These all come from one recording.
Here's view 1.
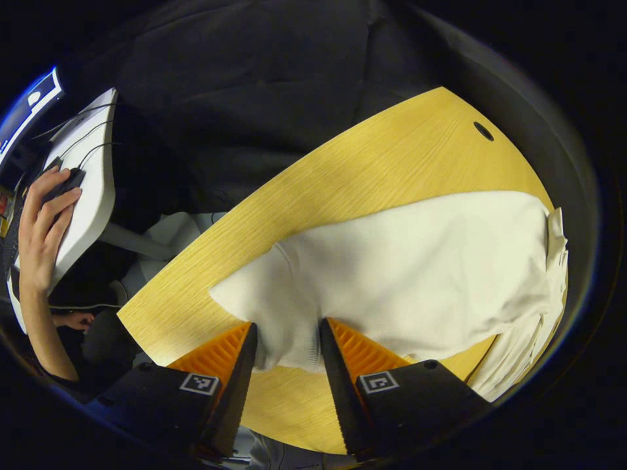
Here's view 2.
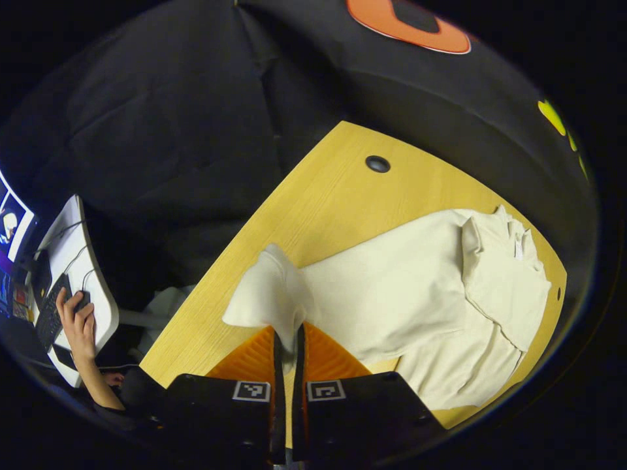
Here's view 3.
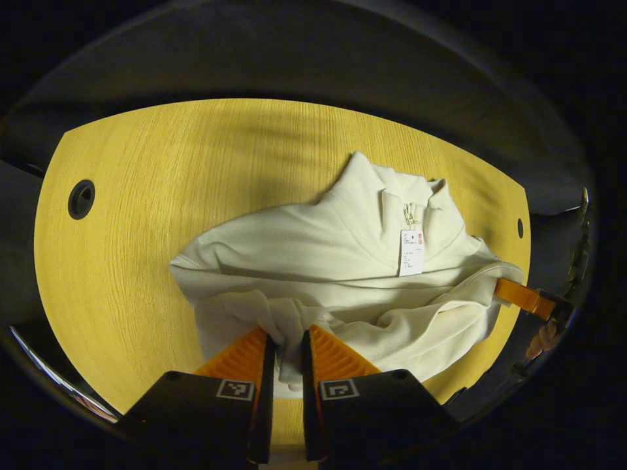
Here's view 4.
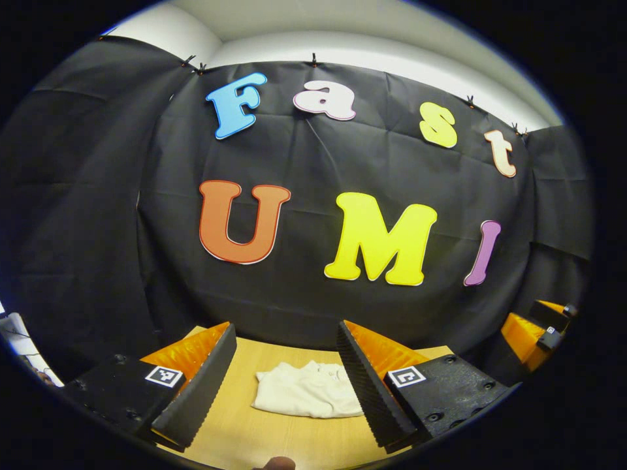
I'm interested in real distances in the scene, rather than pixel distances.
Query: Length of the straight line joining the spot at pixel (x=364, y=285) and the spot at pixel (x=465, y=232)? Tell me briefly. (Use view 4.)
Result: Around 0.356 metres.
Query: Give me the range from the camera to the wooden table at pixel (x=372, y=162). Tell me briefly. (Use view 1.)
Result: Approximately 0.198 metres.
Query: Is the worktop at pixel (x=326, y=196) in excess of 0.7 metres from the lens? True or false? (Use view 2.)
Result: false
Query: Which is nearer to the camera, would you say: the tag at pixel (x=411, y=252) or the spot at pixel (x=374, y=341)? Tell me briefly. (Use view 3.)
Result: Going with the spot at pixel (x=374, y=341).
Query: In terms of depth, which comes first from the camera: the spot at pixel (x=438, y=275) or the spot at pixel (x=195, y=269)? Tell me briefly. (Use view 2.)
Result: Looks like the spot at pixel (x=438, y=275).
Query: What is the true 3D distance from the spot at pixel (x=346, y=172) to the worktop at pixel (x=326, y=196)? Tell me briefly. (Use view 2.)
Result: Best guess: 0.083 metres.
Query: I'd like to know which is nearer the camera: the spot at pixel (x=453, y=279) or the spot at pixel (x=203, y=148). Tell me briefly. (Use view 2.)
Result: The spot at pixel (x=453, y=279) is closest.
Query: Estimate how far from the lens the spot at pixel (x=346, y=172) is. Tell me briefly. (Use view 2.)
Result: Maybe 0.400 metres.
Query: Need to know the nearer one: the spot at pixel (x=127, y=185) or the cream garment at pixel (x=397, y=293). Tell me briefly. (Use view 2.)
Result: Going with the cream garment at pixel (x=397, y=293).
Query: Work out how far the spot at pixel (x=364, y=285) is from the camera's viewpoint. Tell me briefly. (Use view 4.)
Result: Depth: 0.475 metres.
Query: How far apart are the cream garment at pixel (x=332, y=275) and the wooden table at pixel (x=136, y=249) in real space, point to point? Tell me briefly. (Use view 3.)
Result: ~0.186 metres
